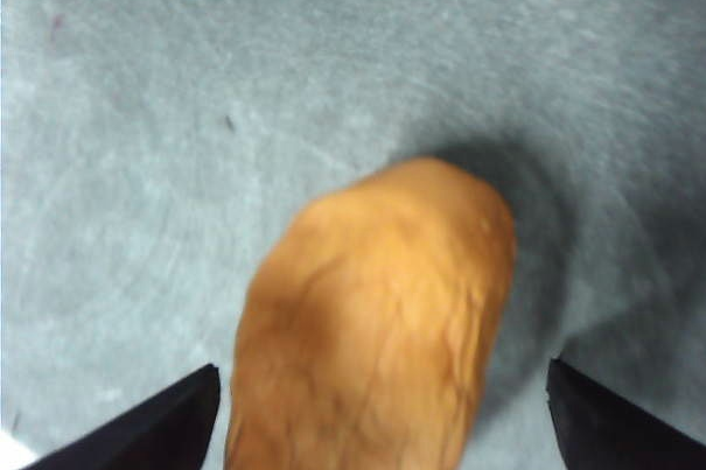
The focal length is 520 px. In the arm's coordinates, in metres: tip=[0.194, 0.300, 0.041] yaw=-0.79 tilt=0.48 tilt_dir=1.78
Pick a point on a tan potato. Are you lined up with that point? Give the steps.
Tan potato: at (369, 324)
Where the gripper would land: (387, 380)
Offset right in the image ≈ 0.010 m (measured in the arm's xy plane; from this camera angle, the point appears left of the landing spot)
Offset up in the image ≈ 0.021 m
Image right, in the arm's axes = (cos(yaw), sin(yaw)) = (cos(-0.79), sin(-0.79)) = (0.704, -0.710)
Image up, in the arm's axes = (-sin(yaw), cos(yaw)) = (0.710, 0.704)
Move = offset right * image right + offset up * image up = 0.010 * (0.704, -0.710) + 0.021 * (0.710, 0.704) = (0.022, 0.008) m
Target = tip + move = (0.194, 0.300) + (0.022, 0.008) = (0.216, 0.308) m
Distance to move = sqrt(0.022^2 + 0.008^2) = 0.023 m
Lined up (within 0.02 m)? 0.023 >= 0.02, so no
